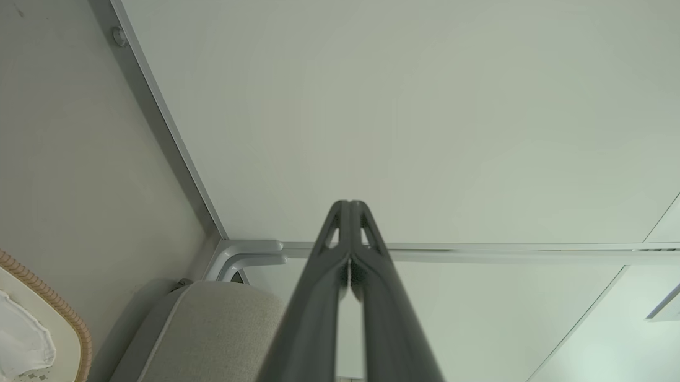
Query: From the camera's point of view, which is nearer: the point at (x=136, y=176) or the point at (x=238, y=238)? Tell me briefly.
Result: Going with the point at (x=136, y=176).
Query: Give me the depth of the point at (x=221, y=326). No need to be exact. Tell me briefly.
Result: I'd estimate 63 cm.
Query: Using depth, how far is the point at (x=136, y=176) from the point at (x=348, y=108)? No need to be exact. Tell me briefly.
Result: About 51 cm apart.
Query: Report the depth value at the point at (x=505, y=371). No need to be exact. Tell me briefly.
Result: I'd estimate 113 cm.
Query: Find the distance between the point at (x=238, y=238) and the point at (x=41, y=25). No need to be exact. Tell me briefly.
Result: About 60 cm.
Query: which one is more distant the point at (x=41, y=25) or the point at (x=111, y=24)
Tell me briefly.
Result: It would be the point at (x=111, y=24).
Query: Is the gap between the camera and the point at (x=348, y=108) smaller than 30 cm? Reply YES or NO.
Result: NO
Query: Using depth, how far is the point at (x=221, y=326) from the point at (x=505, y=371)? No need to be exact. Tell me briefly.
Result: The distance is about 114 cm.
